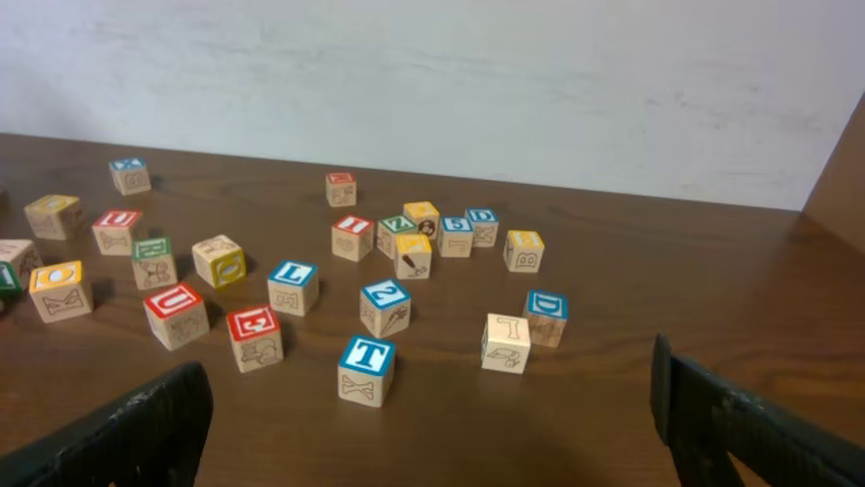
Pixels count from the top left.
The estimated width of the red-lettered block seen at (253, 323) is 3.0 cm.
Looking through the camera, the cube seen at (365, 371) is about 27.2 cm away.
